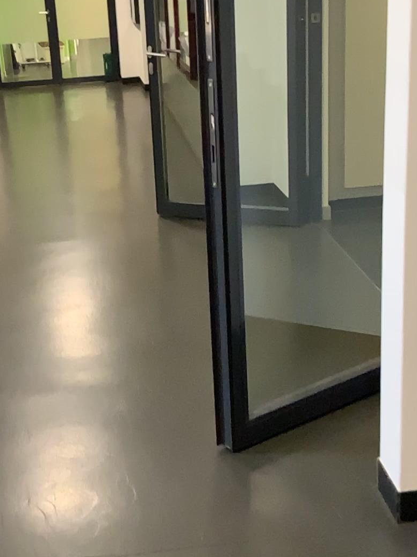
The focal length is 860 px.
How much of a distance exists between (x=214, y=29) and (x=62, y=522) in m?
1.48

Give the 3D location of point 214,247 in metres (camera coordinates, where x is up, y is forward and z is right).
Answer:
(0.09, 2.59, 0.02)

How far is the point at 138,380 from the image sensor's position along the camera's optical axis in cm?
338

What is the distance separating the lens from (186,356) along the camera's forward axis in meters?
3.60

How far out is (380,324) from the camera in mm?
2352

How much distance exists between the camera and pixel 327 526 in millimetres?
2462

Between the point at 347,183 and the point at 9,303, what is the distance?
6.06 feet

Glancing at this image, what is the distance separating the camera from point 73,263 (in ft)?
15.6

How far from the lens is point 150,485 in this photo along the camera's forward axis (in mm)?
2678

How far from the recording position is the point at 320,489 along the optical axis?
263cm

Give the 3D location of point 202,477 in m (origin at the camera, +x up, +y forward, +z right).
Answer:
(-0.62, 2.72, -0.02)

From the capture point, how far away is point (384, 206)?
7.41 feet

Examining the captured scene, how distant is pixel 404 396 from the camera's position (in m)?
2.36

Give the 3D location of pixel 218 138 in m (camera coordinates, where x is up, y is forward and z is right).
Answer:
(0.41, 2.47, 0.03)
